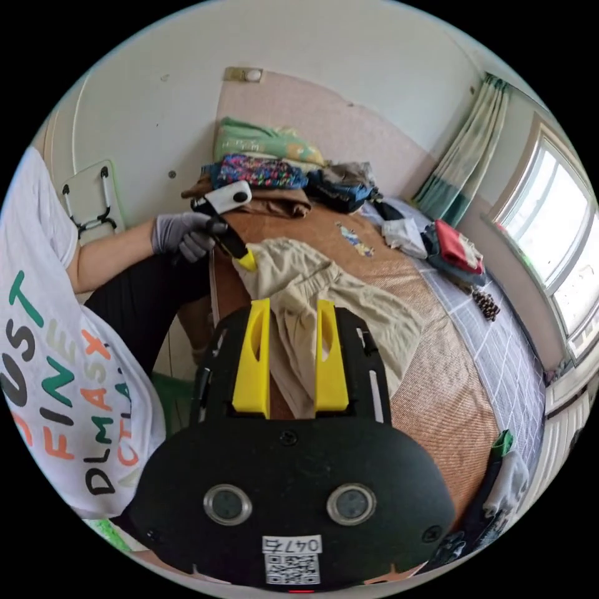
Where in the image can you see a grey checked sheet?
(499, 349)

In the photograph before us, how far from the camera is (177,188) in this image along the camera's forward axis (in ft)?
2.858

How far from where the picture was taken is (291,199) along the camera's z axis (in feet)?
1.996

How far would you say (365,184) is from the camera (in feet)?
2.454

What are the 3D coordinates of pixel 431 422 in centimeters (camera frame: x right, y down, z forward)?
(32.2, 28.5, 31.1)

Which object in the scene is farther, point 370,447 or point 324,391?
point 324,391

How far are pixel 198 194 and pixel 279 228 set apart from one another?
369mm

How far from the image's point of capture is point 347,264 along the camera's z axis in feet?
1.829

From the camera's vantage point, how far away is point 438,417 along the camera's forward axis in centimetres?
32.0

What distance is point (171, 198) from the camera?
902mm

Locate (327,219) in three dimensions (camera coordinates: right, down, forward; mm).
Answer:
(115, -373, 709)

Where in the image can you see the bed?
(349, 274)

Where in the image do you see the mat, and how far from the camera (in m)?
[449,399], 0.352 m

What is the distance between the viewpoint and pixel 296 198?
614 millimetres

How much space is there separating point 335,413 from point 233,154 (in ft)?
3.305

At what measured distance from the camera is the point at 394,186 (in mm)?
1497

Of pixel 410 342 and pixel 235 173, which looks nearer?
pixel 410 342

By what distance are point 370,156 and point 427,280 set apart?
132.5cm

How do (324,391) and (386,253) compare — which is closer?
(324,391)

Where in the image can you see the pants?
(374,312)

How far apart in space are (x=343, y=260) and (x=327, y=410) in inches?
21.85
